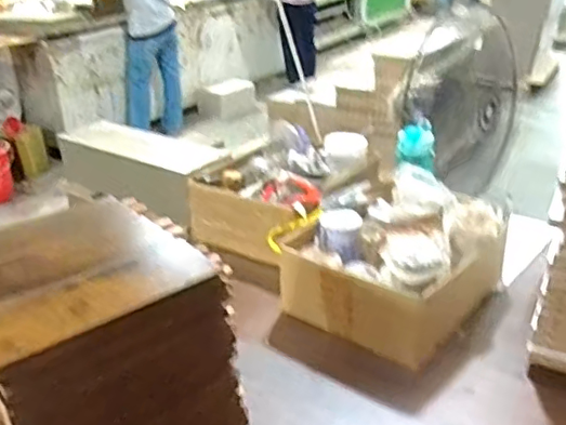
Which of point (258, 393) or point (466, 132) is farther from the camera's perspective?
point (466, 132)

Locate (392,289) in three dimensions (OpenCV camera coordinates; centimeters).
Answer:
(14.5, 10.2, 81.1)

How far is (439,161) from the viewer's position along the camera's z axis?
1.421 metres

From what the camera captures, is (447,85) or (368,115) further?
(368,115)

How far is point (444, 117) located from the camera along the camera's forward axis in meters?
1.392

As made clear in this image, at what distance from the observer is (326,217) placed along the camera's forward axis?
961mm

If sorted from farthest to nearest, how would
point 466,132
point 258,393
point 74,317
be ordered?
1. point 466,132
2. point 258,393
3. point 74,317

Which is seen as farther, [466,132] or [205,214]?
[466,132]

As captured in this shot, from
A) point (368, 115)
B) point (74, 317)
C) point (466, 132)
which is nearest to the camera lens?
point (74, 317)

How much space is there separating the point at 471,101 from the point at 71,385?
3.802 ft

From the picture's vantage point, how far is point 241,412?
1.745ft

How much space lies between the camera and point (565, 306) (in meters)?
0.771

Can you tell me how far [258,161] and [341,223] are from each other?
0.336 m

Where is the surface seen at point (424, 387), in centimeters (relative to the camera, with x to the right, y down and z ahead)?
(18.4, 22.8, 79.5)

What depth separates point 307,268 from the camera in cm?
87.3

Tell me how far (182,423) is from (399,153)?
2.500ft

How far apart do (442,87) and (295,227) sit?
0.589 meters

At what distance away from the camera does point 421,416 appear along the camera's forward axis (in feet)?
2.472

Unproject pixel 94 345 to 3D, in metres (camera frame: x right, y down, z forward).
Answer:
(-0.130, 0.092, 0.421)

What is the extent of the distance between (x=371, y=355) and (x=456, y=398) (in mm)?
131

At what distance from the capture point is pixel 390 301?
816 millimetres

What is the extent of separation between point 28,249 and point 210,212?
62.7cm

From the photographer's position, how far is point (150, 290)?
0.451m
